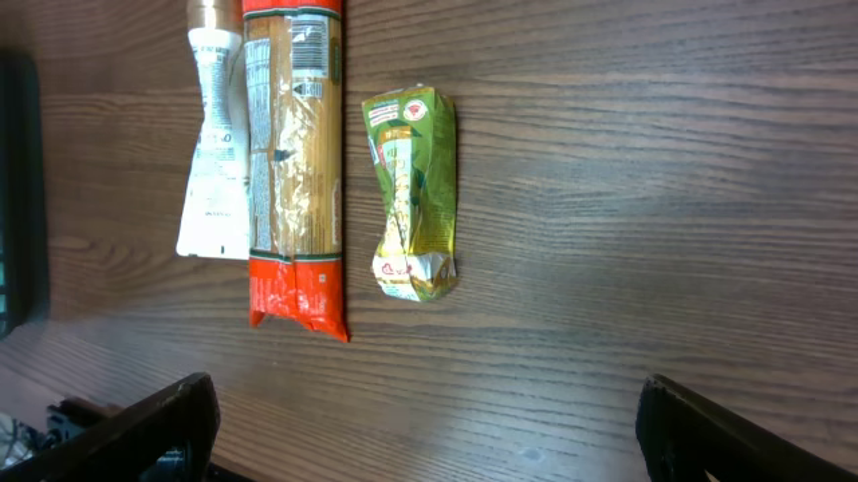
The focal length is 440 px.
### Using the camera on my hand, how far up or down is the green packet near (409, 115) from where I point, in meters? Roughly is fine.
0.03 meters up

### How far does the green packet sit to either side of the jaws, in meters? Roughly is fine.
0.01 meters left

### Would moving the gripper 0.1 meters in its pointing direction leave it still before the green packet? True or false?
true

